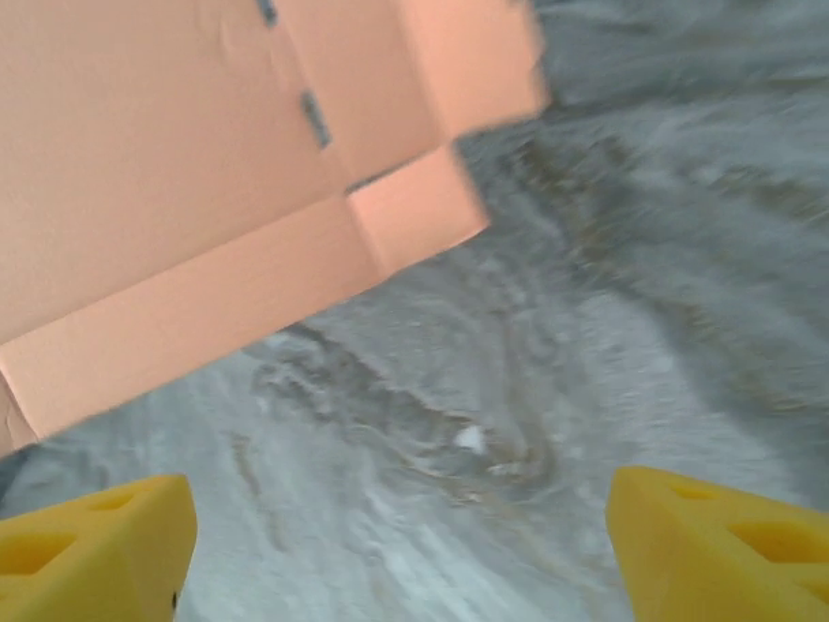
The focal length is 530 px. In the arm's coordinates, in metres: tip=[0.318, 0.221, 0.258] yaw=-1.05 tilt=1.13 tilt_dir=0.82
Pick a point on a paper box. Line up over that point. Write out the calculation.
Paper box: pixel (206, 152)
Where the gripper would land: (660, 599)
Gap right in the picture: about -0.073 m
Gap up in the picture: about 0.127 m
Picture right, in the arm's axes = (cos(yaw), sin(yaw)) = (cos(-1.05), sin(-1.05)) = (0.498, -0.867)
Picture up, in the arm's axes = (-sin(yaw), cos(yaw)) = (0.867, 0.498)
Move = gap right * picture right + gap up * picture up = -0.073 * (0.498, -0.867) + 0.127 * (0.867, 0.498) = (0.074, 0.127) m
New position = tip + move = (0.318, 0.221) + (0.074, 0.127) = (0.392, 0.348) m
Length of the move = sqrt(0.074^2 + 0.127^2) = 0.147 m
Lined up before moving (within 0.02 m)? 0.147 >= 0.02, so no
